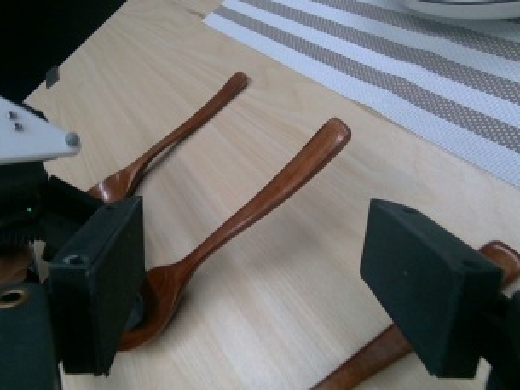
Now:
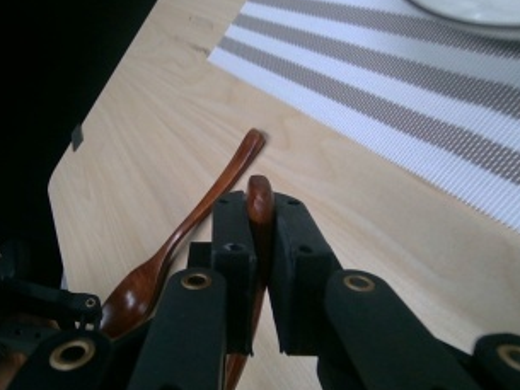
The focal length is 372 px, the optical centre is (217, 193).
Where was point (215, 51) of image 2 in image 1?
[210, 16]
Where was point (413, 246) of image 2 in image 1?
[355, 151]
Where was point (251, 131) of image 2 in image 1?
[237, 74]
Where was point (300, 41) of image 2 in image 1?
[288, 14]
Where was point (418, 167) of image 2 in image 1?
[366, 102]
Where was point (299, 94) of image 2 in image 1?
[281, 51]
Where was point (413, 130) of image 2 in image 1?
[366, 78]
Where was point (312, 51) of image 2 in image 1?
[297, 22]
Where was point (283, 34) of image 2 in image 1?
[274, 8]
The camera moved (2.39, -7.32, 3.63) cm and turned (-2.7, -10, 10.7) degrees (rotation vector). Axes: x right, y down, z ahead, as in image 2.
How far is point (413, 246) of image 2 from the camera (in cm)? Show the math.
Match in image 1: (355, 151)
Lens distortion: small
Without the rotation = (355, 151) rotated by (2.7, 10, -10.7) degrees = (423, 95)
Shift in y = 95 - 246 = -151 px
Pixels from centre = 95 - 193 = -98 px
Depth = (focal length · move down - pixels from centre · move ahead) / shift = (372 · (-7.32) - (-98) · 3.63) / (-151) = (-2723.04 - (-355.74)) / (-151) = -2367.3 / (-151) = 15.7 cm
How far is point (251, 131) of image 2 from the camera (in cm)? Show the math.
Match in image 1: (237, 74)
Lens distortion: small
Without the rotation = (237, 74) rotated by (2.7, 10, -10.7) degrees = (279, 44)
Shift in y = 44 - 131 = -87 px
Pixels from centre = 44 - 193 = -149 px
Depth = (focal length · move down - pixels from centre · move ahead) / shift = (372 · (-7.32) - (-149) · 3.63) / (-87) = (-2723.04 - (-540.87)) / (-87) = -2182.17 / (-87) = 25.1 cm
